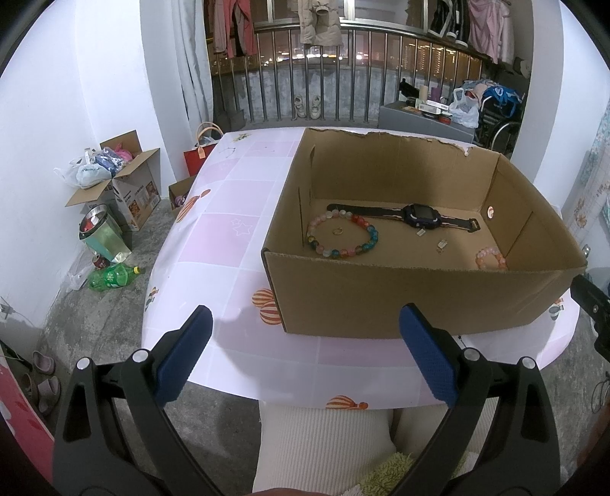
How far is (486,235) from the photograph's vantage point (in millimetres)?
283

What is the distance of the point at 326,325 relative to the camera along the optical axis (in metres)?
0.186

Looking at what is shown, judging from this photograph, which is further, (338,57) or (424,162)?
(338,57)

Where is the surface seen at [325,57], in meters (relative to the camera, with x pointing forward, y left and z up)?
(1.660, -0.170, 1.715)

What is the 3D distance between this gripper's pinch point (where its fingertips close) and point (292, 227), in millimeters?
83

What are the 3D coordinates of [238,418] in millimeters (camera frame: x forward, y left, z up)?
(496, 189, -481)

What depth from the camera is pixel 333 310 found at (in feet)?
0.543

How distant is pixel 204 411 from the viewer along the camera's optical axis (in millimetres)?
499

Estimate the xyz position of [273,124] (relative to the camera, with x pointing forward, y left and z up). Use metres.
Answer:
(2.045, 0.326, 1.156)

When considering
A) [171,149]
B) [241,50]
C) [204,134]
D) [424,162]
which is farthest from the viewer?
[241,50]

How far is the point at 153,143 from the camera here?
96.0 centimetres

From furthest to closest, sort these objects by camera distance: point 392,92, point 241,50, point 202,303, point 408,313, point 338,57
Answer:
point 392,92
point 338,57
point 241,50
point 202,303
point 408,313

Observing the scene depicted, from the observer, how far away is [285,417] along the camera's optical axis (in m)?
0.189

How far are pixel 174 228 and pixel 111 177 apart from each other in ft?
3.000

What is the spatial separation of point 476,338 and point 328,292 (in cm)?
18.4

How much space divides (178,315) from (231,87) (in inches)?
95.72

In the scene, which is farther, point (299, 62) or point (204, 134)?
point (299, 62)

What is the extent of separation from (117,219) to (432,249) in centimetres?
137.3

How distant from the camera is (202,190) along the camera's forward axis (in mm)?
393

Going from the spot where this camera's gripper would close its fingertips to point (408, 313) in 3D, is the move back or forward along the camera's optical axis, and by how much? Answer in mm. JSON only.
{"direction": "back", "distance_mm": 36}

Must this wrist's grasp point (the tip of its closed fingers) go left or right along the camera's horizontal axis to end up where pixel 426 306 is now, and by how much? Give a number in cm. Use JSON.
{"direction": "right", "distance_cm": 8.6}

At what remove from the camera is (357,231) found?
0.979 feet

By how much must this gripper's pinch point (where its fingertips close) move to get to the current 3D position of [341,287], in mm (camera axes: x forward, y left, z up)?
(12, -21, 8)

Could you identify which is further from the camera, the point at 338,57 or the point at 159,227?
the point at 338,57

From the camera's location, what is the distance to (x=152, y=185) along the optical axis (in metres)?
1.119

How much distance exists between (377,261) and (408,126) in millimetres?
1141

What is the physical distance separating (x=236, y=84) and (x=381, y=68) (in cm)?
141.8
